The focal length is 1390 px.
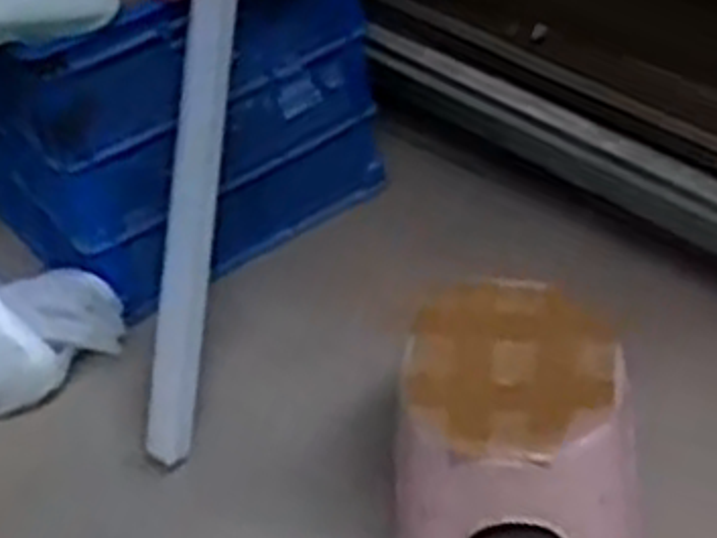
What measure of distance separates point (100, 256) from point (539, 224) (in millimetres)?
666

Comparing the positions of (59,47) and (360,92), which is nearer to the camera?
(59,47)

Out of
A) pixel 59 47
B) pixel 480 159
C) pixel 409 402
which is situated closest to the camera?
pixel 409 402

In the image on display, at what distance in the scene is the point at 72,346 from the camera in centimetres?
188.7

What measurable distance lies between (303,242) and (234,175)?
0.189 metres

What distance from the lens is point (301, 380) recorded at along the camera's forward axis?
6.276ft

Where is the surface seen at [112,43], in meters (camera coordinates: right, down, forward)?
(-0.315, -0.289, 1.777)

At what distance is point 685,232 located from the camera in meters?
1.978

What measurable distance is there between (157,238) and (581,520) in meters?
0.761

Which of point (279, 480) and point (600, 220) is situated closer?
point (279, 480)

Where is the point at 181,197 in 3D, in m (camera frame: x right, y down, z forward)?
(-0.244, -0.098, 1.919)

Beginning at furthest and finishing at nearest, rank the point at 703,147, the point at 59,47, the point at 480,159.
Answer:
the point at 480,159, the point at 703,147, the point at 59,47

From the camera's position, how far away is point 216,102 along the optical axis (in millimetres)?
1893

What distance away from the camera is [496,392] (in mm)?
1549

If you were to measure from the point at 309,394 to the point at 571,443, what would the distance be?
50.7 centimetres

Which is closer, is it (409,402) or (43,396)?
(409,402)

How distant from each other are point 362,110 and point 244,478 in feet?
1.992

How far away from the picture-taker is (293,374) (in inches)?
75.91

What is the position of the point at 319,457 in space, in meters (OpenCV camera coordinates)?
(-0.050, 0.245, 1.817)

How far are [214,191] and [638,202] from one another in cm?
61.3

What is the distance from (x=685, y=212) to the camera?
194.9 centimetres

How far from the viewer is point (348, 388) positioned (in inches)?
73.59

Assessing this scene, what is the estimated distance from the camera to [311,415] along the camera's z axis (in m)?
1.863
